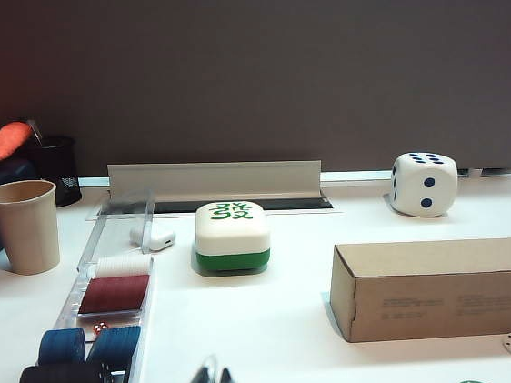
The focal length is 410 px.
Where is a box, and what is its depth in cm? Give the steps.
Position in the image: (465, 287)
Edges: (432, 241), (435, 337)
Size in the image = sqrt((435 - 432)^2 + (337 - 241)^2) = 96 px
Actual size ≈ 8.9 cm
Depth = focal length * actual size / size in the image = 410 * 8.9 / 96 = 38.0 cm
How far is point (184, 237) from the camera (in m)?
0.563
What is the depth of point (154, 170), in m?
0.701
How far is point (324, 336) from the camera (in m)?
0.376
